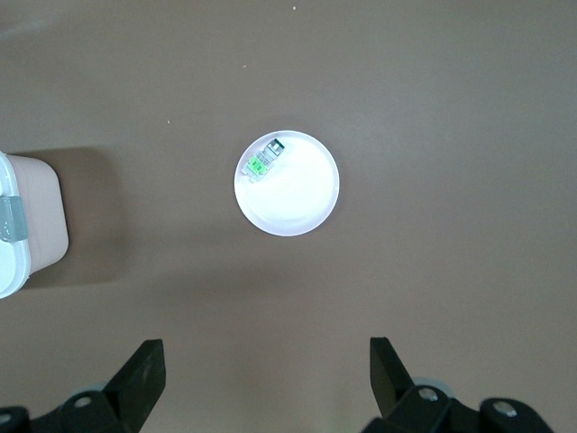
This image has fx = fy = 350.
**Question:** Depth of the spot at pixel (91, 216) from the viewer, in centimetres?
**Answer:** Approx. 65.1 cm.

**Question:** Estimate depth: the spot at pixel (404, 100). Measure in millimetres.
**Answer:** Approx. 602 mm.

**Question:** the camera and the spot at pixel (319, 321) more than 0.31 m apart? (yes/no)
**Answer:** Yes.

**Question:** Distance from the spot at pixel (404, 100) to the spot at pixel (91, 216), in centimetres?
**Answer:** Approx. 60.7 cm.

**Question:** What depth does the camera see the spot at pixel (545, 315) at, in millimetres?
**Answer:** Approx. 636 mm.

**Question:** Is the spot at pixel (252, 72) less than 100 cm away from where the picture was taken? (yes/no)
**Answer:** Yes.

